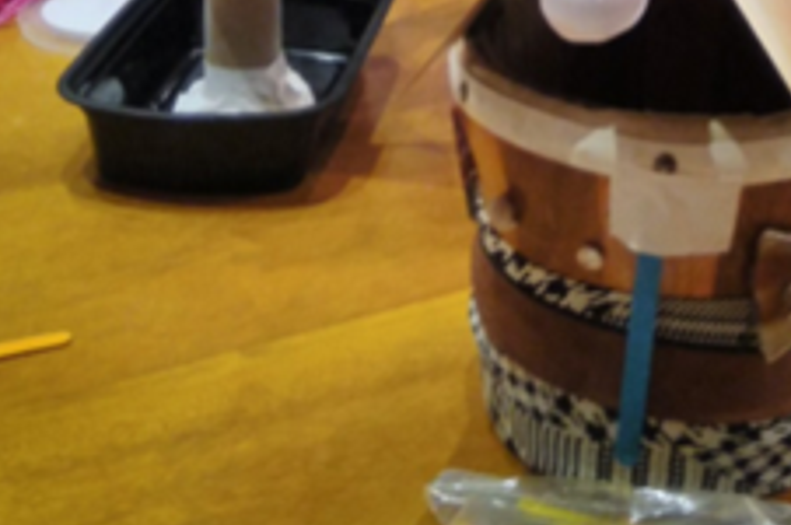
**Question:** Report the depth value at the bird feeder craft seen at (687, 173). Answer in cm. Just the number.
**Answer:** 89.6

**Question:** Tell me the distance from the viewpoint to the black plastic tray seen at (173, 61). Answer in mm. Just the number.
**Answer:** 1334

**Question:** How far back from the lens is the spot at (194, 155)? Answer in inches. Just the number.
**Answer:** 46.8

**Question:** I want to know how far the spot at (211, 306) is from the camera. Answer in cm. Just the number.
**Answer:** 110.0

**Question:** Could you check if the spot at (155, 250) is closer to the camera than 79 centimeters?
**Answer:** No

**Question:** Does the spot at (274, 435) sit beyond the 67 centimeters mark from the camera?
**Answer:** Yes

